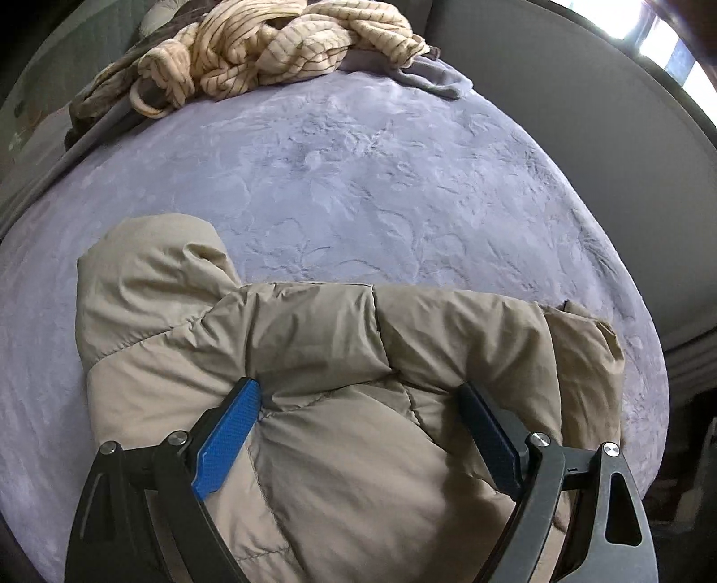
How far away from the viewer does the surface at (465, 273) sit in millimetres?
Somewhere near 228 millimetres.

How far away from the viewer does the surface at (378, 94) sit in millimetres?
Somewhere near 348 millimetres.

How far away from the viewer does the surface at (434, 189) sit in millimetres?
Somewhere near 264 millimetres.

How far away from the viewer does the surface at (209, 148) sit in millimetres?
Somewhere near 274 millimetres.

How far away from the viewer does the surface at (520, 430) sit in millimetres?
Somewhere near 75 millimetres.

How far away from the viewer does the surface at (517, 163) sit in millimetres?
Somewhere near 302 millimetres.

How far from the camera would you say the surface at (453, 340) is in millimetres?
About 119 millimetres.

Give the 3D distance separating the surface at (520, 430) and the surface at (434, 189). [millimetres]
roughly 248 millimetres

